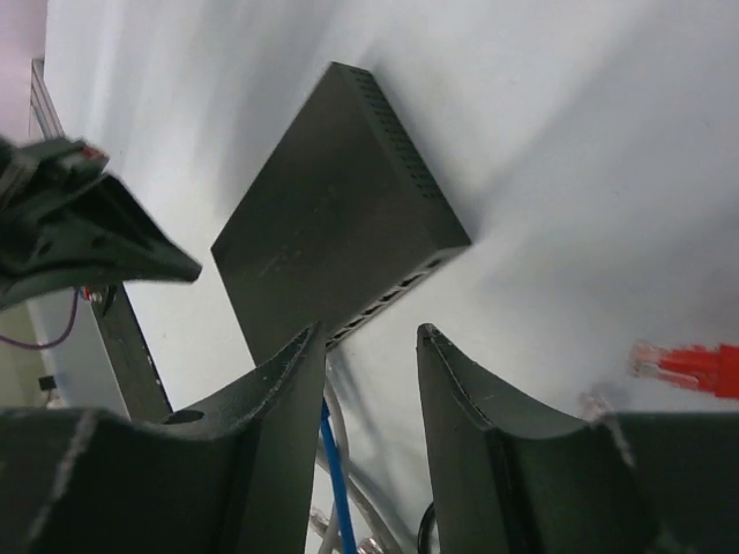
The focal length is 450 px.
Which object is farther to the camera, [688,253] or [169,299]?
[169,299]

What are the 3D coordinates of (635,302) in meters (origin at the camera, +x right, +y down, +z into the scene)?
(0.088, 0.008, 0.152)

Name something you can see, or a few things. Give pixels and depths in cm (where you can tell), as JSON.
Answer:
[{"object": "switch", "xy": [335, 214], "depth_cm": 21.7}, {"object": "red plug", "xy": [680, 367], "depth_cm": 12.6}, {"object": "blue cable", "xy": [331, 456]}]

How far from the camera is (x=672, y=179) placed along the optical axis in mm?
140

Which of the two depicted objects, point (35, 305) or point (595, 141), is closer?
point (595, 141)

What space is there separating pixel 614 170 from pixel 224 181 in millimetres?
261

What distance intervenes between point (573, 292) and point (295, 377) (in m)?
0.116

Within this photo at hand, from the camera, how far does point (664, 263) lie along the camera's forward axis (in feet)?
0.473

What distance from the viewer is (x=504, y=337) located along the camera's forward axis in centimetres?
18.9

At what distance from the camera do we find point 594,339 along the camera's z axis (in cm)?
16.3

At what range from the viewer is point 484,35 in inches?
6.88

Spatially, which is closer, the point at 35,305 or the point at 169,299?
the point at 169,299

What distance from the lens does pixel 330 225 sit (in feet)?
0.721

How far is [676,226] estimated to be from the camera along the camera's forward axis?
14.1cm

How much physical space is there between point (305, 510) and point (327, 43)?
0.715 ft

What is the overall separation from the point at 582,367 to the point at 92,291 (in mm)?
622

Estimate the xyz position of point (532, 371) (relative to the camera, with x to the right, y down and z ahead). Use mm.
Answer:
(63, 36, 181)

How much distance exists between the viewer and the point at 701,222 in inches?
5.34
